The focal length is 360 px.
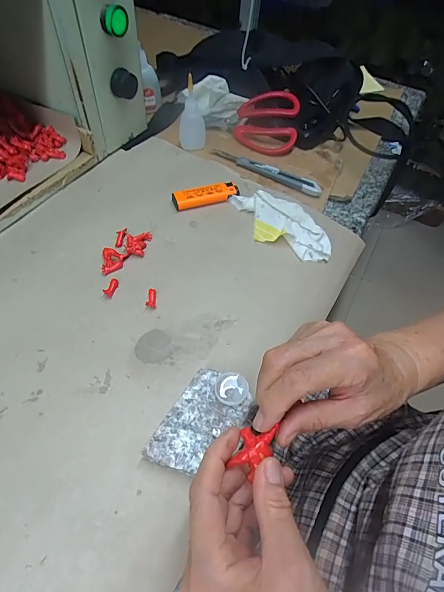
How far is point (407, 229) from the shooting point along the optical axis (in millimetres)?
1572

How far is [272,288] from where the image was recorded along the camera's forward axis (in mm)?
378

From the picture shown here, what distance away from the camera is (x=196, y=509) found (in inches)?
7.58

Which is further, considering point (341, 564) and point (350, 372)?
point (341, 564)

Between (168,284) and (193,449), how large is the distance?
0.17 meters

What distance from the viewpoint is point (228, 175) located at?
0.48 m

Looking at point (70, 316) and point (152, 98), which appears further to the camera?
point (152, 98)

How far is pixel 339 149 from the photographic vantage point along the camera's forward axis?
54.2 centimetres

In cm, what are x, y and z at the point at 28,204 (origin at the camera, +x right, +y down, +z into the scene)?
(-22.4, -10.5, 41.3)

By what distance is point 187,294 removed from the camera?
36.4 cm

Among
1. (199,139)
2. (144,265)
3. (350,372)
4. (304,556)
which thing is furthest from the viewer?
(199,139)

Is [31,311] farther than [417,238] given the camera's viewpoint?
No

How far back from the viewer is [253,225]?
421mm

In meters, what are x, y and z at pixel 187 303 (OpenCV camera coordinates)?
(-0.034, 0.008, 0.358)

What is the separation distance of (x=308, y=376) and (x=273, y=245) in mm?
217

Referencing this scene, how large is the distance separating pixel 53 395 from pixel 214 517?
17.8 cm

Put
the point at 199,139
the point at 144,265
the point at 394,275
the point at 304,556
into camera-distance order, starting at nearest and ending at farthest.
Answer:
1. the point at 304,556
2. the point at 144,265
3. the point at 199,139
4. the point at 394,275

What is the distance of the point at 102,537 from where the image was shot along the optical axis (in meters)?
0.24

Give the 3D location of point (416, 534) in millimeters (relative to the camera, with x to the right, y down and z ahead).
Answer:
(107, 132, 198)

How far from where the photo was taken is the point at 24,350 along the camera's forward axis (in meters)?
0.32

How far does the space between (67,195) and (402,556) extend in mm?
464

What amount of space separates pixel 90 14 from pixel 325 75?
336 mm

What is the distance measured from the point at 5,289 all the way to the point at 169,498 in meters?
0.25
